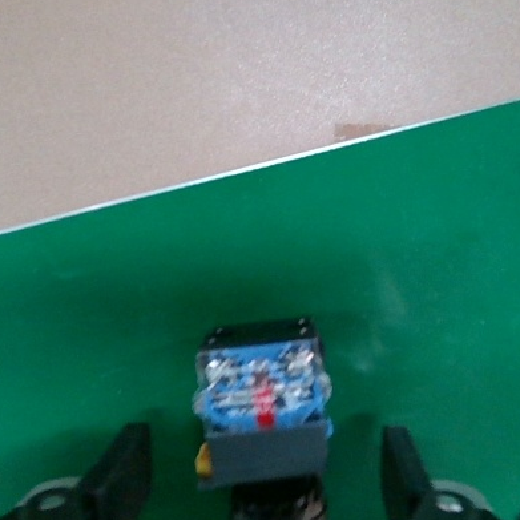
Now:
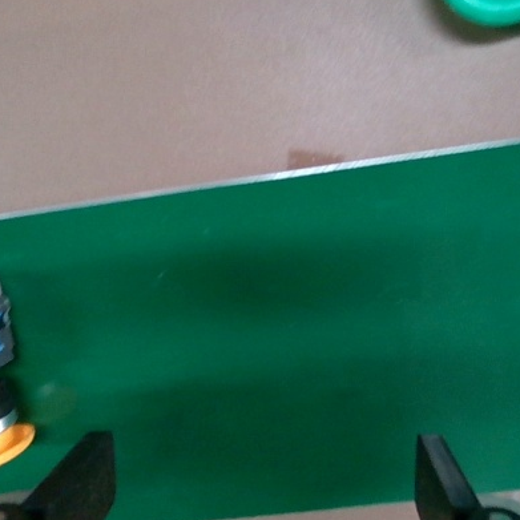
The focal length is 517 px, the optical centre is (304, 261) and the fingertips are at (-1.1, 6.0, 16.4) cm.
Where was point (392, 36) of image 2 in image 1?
out of view
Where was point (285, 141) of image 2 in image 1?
[329, 115]
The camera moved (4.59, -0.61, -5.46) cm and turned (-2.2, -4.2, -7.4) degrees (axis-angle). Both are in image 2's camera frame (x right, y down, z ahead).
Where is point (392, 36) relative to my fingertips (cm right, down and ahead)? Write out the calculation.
In image 1: out of view, so can't triangulate
Estimated depth ≈ 25.9 cm
Right of the camera ≈ 4.5 cm
Down from the camera ≈ -11.4 cm
From the fingertips = (right, down, depth) − fingertips = (4.5, -11.4, 25.9) − (-1.1, 6.0, 16.4) = (5.6, -17.4, 9.5) cm
Between the fingers? no
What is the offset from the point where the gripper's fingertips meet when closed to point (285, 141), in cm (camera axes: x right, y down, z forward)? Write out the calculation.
In image 1: (329, 115)
Lens distortion: small
Corrected for the turn = (329, 115) rotated by (2.2, 4.2, 7.4) degrees = (388, 99)
Parallax in x = 388 − 285 = 103 px
Pixels from centre = 388 − 304 = 84 px
Depth = (focal length × move right − pixels from centre × move ahead) ÷ parallax = (517 × 4.59 − 84 × (-5.46)) ÷ 103 = (2373.03 − (-458.64)) ÷ 103 = 2831.67 ÷ 103 = 27.5 cm
Right of the camera = (x − centre x) × depth ÷ focal length = (285 − 304) × 27.5 ÷ 517 = -1.0 cm
Down from the camera = (y − centre y) × depth ÷ focal length = (141 − 261) × 27.5 ÷ 517 = -6.4 cm
From the fingertips = (right, down, depth) − fingertips = (-1.0, -6.4, 27.5) − (-1.1, 6.0, 16.4) = (0.1, -12.4, 11.1) cm
Between the fingers? no
